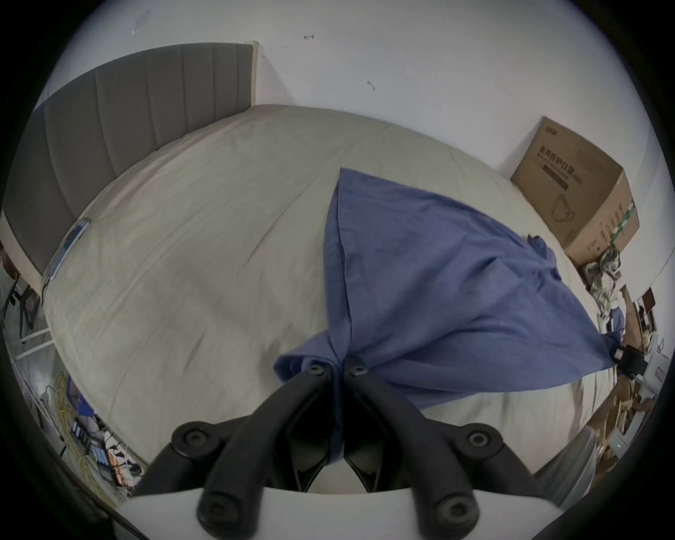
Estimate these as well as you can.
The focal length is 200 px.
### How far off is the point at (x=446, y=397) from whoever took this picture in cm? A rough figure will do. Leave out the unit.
13

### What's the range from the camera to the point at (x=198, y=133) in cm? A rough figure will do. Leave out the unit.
43

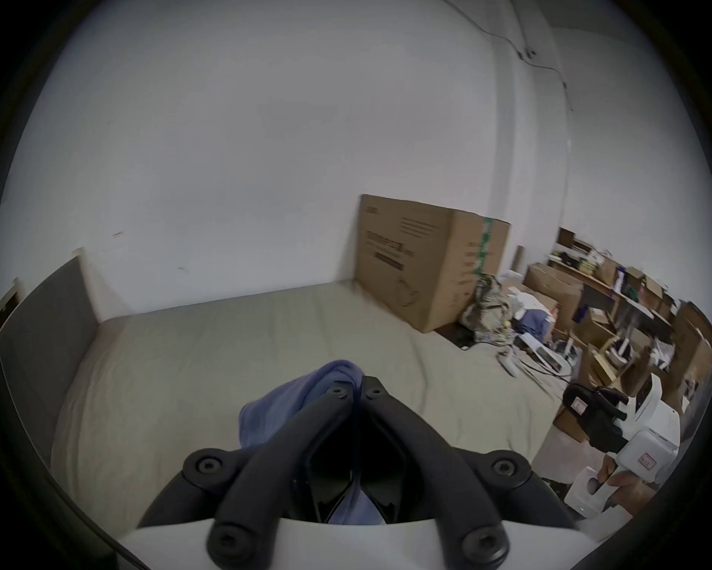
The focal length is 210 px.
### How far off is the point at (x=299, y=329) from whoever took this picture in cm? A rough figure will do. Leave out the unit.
78

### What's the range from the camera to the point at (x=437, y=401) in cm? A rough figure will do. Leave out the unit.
52

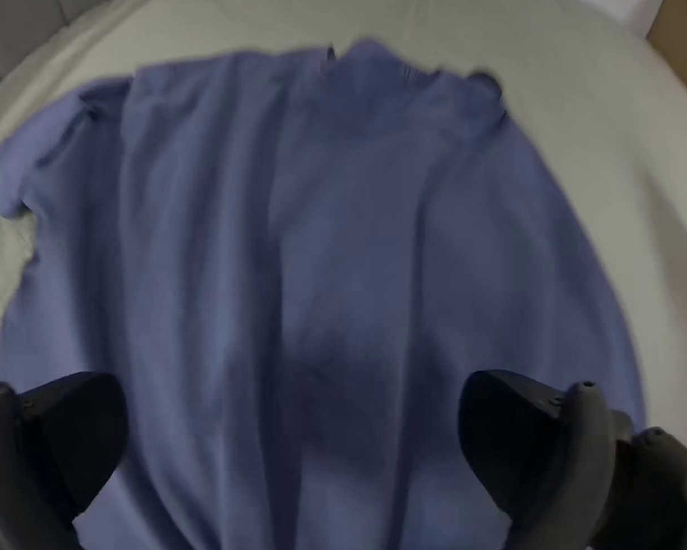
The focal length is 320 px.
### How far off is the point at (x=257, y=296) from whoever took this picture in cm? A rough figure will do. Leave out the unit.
13

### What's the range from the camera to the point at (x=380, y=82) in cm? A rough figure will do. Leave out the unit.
19

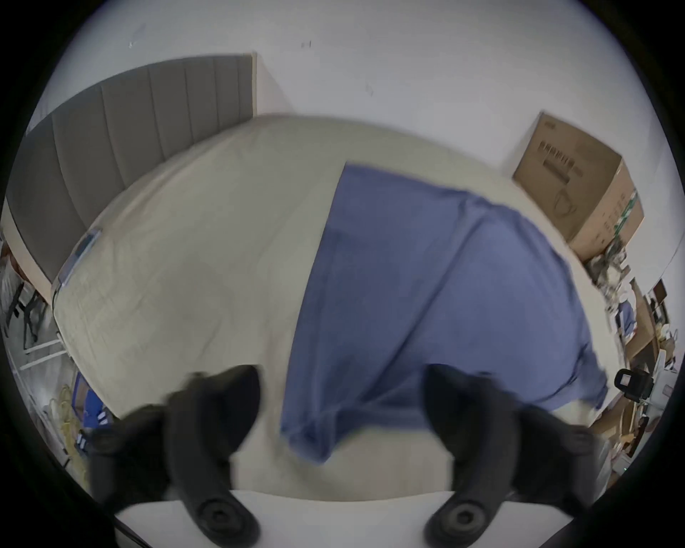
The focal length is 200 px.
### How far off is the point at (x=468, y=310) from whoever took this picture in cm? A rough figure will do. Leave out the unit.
21

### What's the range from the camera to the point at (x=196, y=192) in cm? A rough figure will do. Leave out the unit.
29

